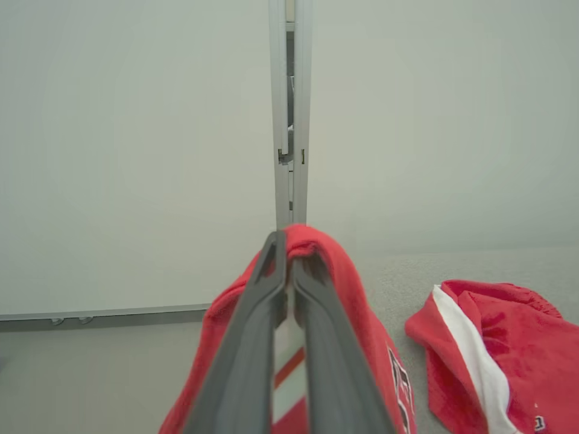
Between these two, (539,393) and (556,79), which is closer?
(539,393)

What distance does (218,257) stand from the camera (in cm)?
77.9

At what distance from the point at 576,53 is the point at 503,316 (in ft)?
2.566

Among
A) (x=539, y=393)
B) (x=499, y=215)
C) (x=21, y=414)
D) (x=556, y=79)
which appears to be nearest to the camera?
(x=539, y=393)

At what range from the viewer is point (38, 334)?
0.812 meters

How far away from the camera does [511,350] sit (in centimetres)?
26.9

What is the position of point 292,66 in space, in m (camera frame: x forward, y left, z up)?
(0.639, -0.006, 0.327)

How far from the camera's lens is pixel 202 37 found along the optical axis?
58.9 cm

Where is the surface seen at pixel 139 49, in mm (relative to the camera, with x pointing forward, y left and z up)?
(581, 307, 342)

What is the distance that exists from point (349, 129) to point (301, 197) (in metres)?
0.197

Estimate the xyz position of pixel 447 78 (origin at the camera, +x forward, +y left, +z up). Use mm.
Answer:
(675, -357, 316)

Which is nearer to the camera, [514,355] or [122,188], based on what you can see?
[514,355]

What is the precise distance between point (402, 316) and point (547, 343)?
13.8cm

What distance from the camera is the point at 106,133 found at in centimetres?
63.3

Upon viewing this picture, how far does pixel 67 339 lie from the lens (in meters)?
0.798

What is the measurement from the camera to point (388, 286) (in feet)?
1.394

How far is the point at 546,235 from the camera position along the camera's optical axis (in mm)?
878

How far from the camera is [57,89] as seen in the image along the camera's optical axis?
0.586 metres

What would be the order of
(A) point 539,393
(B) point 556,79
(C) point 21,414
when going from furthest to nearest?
(B) point 556,79, (C) point 21,414, (A) point 539,393

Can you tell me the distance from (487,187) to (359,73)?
460 mm

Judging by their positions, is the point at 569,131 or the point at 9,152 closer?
the point at 9,152

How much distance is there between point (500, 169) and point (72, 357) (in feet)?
4.030

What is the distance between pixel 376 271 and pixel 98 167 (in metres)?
0.638
